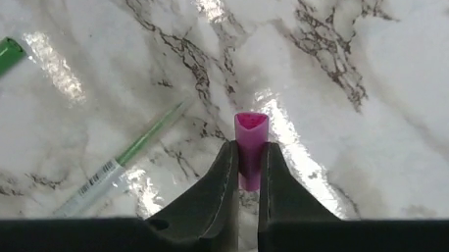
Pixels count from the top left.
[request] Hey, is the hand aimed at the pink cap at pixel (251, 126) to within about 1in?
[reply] yes
